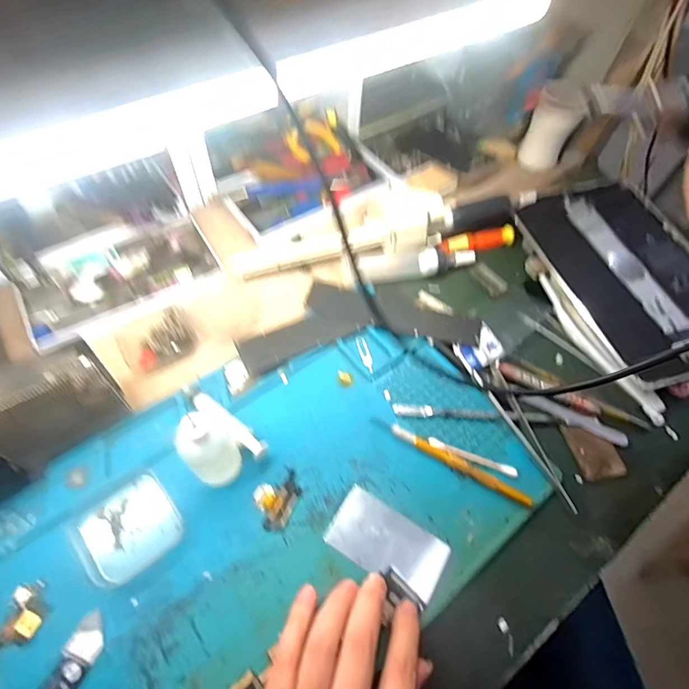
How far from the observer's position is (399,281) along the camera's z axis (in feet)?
1.453

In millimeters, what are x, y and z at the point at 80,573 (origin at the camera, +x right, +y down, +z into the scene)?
(-175, 152, 285)

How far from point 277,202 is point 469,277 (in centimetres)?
22.8

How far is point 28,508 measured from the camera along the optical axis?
0.305 meters

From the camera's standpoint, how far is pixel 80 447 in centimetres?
32.7

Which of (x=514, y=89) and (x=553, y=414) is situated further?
(x=514, y=89)

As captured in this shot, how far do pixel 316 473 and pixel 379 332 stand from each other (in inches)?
5.51

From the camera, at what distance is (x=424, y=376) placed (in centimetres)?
37.9

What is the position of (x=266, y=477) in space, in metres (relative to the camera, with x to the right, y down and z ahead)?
(-0.059, 0.101, 0.325)

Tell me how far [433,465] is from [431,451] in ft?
0.037

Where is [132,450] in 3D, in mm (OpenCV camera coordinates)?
(-161, 81, 327)

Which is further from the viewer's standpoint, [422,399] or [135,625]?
[422,399]

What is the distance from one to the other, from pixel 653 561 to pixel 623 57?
1080 millimetres

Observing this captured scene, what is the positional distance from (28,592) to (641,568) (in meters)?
1.230

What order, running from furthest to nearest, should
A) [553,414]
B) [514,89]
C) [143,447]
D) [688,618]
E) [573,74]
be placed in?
[688,618] → [573,74] → [514,89] → [553,414] → [143,447]

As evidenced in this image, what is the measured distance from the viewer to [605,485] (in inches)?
13.35

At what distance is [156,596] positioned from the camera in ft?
0.933

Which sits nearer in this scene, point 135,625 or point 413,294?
point 135,625

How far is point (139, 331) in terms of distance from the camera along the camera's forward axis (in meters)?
0.382

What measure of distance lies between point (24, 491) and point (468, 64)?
0.593 metres

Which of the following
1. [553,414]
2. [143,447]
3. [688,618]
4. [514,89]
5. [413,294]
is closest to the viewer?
[143,447]

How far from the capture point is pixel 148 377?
370mm

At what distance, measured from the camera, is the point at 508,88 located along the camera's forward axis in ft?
1.608
